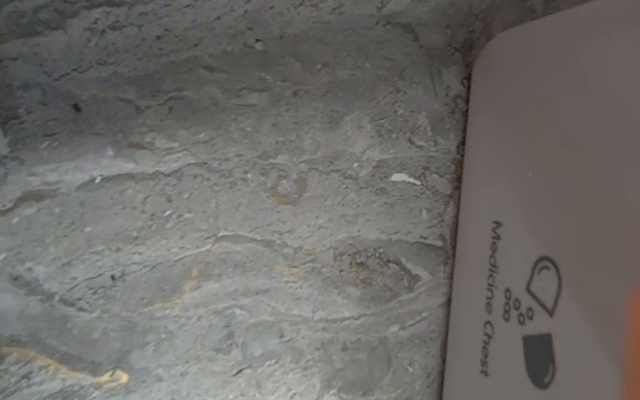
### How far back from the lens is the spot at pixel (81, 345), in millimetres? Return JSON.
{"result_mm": 206}

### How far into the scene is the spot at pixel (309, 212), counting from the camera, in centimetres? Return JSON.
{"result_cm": 22.5}

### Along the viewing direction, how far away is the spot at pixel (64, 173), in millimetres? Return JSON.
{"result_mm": 199}

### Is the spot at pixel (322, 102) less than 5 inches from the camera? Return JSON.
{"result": false}

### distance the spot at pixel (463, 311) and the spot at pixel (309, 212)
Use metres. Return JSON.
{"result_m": 0.074}

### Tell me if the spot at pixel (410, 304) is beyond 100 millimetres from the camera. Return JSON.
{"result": true}

